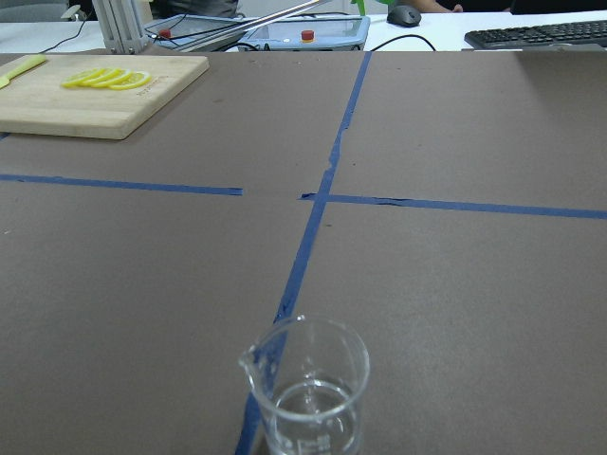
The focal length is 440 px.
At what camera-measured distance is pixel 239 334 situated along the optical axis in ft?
0.872

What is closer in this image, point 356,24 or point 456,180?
point 456,180

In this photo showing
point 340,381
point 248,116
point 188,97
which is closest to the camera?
point 340,381

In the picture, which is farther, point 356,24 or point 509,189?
point 356,24

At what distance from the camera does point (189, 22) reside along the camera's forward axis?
1195 millimetres

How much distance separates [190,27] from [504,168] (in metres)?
1.010

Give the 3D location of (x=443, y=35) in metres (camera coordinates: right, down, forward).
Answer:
(0.337, -0.463, 1.065)

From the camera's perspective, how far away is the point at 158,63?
638 millimetres

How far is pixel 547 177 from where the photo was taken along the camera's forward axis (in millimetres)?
377

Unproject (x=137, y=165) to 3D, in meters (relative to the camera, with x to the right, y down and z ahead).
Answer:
(-0.166, -0.061, 0.438)

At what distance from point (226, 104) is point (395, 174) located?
25.8cm

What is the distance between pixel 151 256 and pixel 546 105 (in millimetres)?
444

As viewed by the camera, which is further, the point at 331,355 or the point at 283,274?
the point at 283,274

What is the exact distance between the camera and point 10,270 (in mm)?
325

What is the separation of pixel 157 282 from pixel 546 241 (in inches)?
10.90

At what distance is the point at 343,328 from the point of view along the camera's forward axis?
0.867ft

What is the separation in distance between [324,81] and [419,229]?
0.326m

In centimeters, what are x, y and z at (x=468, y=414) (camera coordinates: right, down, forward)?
(8.1, 9.4, 21.8)

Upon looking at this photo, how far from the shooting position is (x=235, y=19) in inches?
46.53

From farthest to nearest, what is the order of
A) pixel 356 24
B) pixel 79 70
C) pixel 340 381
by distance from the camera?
pixel 356 24
pixel 79 70
pixel 340 381

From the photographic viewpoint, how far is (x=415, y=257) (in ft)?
1.015

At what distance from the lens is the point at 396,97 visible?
20.94 inches

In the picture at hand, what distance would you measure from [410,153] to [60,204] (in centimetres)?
32.6
